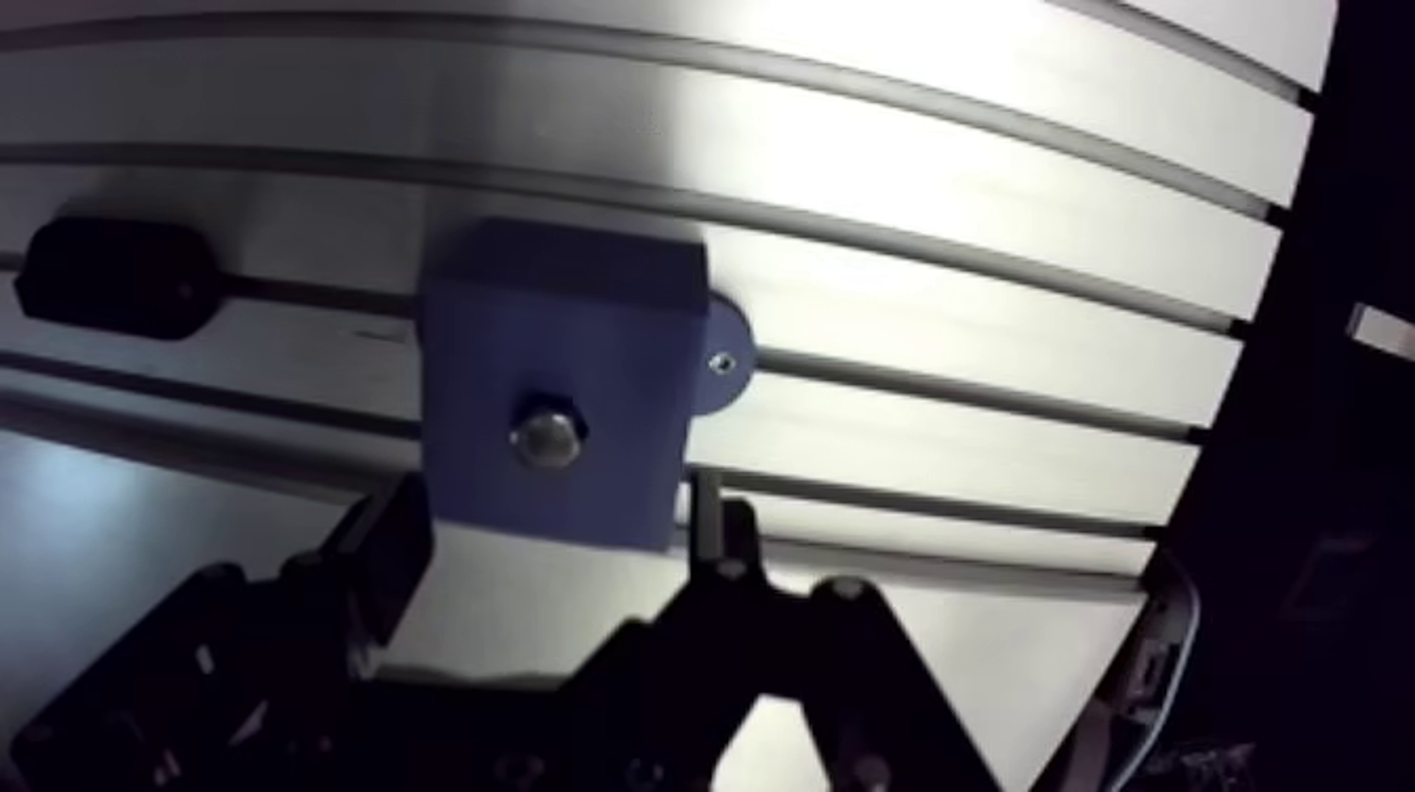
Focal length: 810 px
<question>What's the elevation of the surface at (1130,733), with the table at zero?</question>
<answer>The surface at (1130,733) is 2.6 centimetres above the table.</answer>
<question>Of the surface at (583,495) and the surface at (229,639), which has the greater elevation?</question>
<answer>Of the surface at (583,495) and the surface at (229,639), the surface at (229,639) is higher.</answer>
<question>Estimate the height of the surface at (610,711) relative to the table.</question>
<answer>Relative to the table, the height of the surface at (610,711) is 19.6 centimetres.</answer>
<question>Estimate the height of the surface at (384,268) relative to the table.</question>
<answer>Relative to the table, the height of the surface at (384,268) is 0.0 centimetres.</answer>
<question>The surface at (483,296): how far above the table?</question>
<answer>Measured up from the table, the surface at (483,296) is at 7.0 centimetres.</answer>
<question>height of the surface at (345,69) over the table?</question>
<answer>Relative to the table, the height of the surface at (345,69) is 0.0 centimetres.</answer>
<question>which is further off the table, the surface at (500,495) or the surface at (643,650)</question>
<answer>The one that's higher is the surface at (643,650).</answer>
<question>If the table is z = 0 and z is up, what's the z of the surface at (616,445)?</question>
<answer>The surface at (616,445) is 7.1 centimetres above the table.</answer>
